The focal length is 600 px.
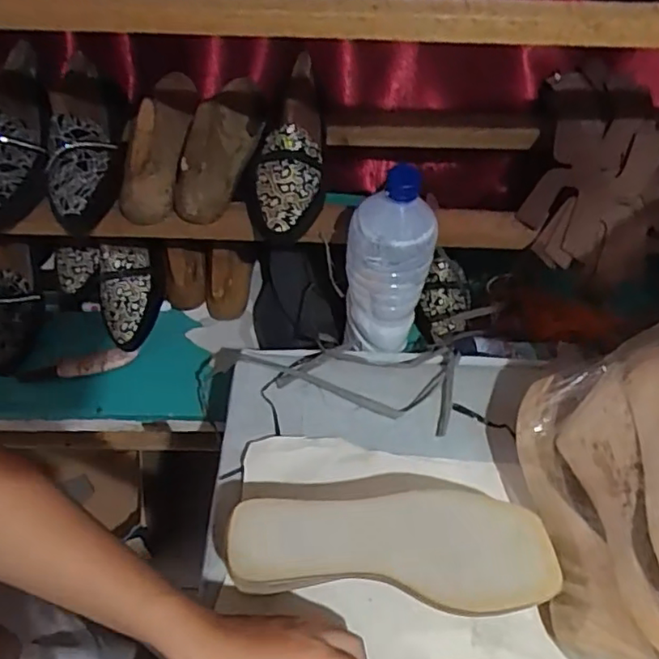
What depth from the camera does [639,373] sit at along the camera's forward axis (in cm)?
46.0

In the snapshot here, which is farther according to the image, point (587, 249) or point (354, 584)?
point (587, 249)

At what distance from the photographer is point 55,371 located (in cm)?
74.4

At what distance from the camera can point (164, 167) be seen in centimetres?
61.5

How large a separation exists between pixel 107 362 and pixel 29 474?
0.384 meters

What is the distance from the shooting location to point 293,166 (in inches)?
24.47

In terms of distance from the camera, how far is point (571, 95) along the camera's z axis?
0.706 meters

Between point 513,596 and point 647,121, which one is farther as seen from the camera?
point 647,121

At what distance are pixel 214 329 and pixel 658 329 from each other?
0.531 metres

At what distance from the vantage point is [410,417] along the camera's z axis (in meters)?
0.578

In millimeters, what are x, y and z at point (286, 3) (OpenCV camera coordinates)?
(-32, -239, 441)

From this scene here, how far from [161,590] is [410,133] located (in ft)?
1.924

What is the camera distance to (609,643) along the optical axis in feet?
1.424

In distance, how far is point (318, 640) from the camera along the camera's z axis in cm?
40.8

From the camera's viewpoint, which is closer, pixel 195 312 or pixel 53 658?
pixel 53 658

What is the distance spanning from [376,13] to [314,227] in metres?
0.242

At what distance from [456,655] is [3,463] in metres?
0.364

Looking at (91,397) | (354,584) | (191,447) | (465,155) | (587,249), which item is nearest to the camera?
(354,584)

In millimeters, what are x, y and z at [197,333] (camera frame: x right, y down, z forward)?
(-173, 6, 792)

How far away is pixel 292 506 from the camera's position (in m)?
0.459

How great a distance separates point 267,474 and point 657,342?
0.339 metres

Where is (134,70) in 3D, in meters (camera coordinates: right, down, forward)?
(-0.261, -0.348, 0.805)

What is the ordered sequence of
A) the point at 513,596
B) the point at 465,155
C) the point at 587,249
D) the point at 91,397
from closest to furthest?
the point at 513,596 → the point at 587,249 → the point at 91,397 → the point at 465,155
